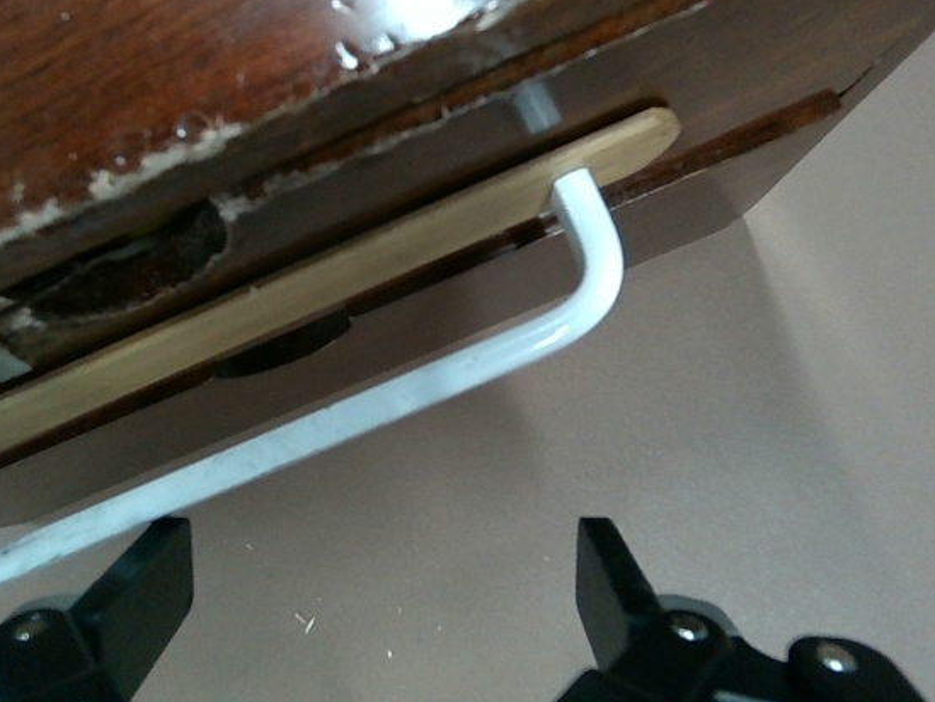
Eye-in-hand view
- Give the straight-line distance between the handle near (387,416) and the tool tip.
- 5.4cm
